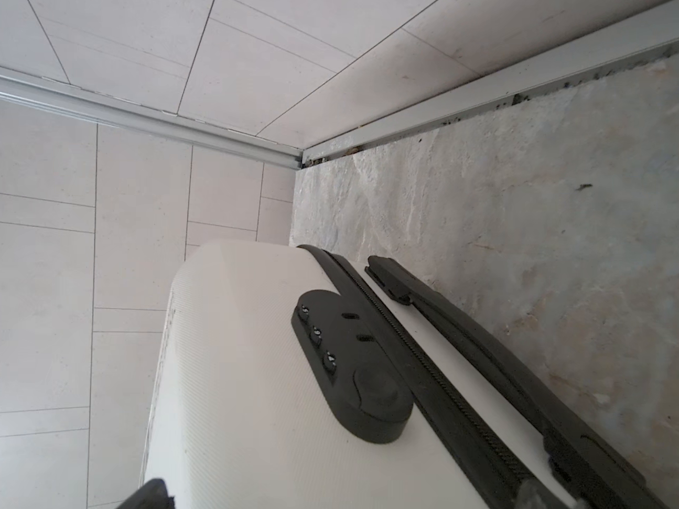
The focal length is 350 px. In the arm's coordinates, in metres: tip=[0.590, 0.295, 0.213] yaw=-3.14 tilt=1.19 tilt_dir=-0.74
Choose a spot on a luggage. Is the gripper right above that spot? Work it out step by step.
Luggage: at (362, 450)
Going straight down, the gripper lands at: (554, 456)
Error right in the image ≈ -0.020 m
Error up in the image ≈ 0.007 m
Image right, in the arm's axes = (cos(yaw), sin(yaw)) = (cos(-3.14), sin(-3.14)) = (-1.000, -0.002)
Image up, in the arm's axes = (-sin(yaw), cos(yaw)) = (0.002, -1.000)
Move = error right × image right + error up × image up = -0.020 × (-1.000, -0.002) + 0.007 × (0.002, -1.000) = (0.020, -0.007) m
New position = tip + move = (0.590, 0.295) + (0.020, -0.007) = (0.610, 0.288) m
Distance to move = √(0.020² + (-0.007)²) = 0.021 m
Lined up (within 0.02 m)? 0.021 ≥ 0.02, so no
